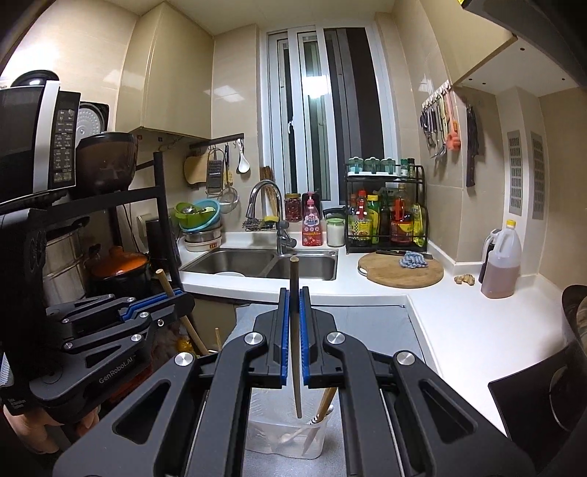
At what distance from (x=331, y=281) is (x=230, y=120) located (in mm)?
1068

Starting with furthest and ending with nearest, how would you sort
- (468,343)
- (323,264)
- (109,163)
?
(323,264) > (109,163) > (468,343)

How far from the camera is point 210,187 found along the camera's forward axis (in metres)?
1.278

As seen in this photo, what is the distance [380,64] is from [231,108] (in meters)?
0.934

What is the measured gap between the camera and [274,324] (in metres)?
0.091

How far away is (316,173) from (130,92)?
110.1 centimetres

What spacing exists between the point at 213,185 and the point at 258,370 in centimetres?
134.9

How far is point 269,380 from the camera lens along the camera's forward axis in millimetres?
66

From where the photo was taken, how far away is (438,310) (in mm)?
513

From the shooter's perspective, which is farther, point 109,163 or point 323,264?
point 323,264

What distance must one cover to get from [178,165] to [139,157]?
333 mm

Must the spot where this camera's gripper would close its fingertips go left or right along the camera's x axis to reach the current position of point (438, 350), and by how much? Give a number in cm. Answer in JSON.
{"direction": "right", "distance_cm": 31.3}

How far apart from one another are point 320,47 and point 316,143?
668 mm

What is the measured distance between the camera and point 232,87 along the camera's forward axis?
3.618 ft

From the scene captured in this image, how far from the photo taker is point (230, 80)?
3.578 ft

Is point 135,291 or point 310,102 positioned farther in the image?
point 310,102

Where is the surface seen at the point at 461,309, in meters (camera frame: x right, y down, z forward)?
(0.478, 0.198, 0.487)

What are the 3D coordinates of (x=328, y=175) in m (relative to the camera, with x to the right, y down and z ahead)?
(0.198, -0.367, 1.238)

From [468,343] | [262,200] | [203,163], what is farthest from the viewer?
[203,163]

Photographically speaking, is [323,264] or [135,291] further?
[323,264]

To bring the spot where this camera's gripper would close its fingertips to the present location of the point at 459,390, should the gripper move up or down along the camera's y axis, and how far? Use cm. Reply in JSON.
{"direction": "down", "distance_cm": 23.3}

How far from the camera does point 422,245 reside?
3.089 ft

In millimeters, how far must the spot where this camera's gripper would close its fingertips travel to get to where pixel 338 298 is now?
579

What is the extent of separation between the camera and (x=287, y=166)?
4.278 feet

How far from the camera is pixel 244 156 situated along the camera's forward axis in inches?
47.34

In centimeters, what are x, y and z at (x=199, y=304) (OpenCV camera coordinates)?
(-37.7, 25.6, 81.5)

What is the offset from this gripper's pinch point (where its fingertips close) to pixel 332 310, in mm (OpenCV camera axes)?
(117, 179, 530)
